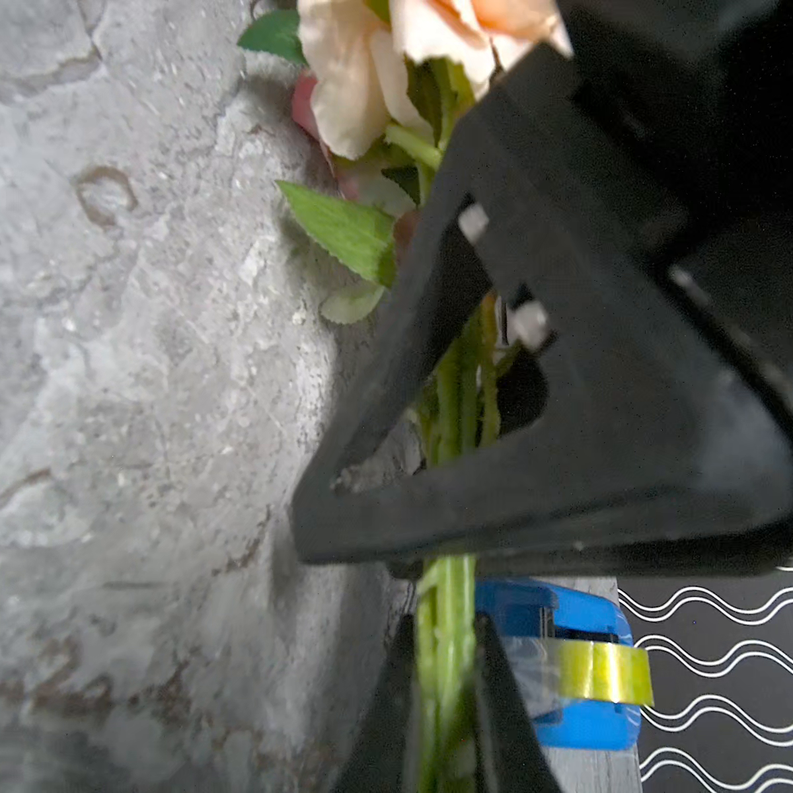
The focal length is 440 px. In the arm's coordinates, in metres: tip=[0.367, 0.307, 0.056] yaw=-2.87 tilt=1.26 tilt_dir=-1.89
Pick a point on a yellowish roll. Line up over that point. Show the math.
Yellowish roll: pixel (602, 673)
Spot straight below the gripper: (298, 636)
Offset right in the picture ≈ 0.111 m
Offset up in the picture ≈ -0.013 m
Picture right, in the arm's axes = (cos(yaw), sin(yaw)) = (cos(-2.87), sin(-2.87)) = (-0.963, -0.268)
Picture up, in the arm's axes = (-sin(yaw), cos(yaw)) = (0.268, -0.963)
Move = offset right × picture right + offset up × picture up = 0.111 × (-0.963, -0.268) + (-0.013) × (0.268, -0.963) = (-0.110, -0.017) m
Target = tip + move = (0.367, 0.307) + (-0.110, -0.017) = (0.257, 0.290) m
Length of the move = √((-0.110)² + (-0.017)²) = 0.111 m
Already lined up (within 0.02 m)? 0.111 ≥ 0.02, so no
